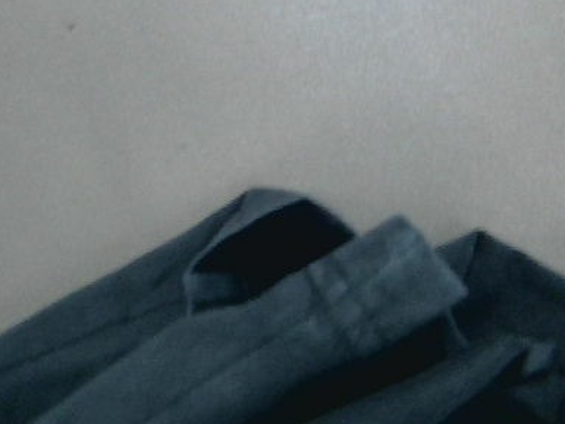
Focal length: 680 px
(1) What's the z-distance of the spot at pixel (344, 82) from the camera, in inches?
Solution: 7.2 inches
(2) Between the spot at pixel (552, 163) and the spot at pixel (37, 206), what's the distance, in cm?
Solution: 13.7 centimeters
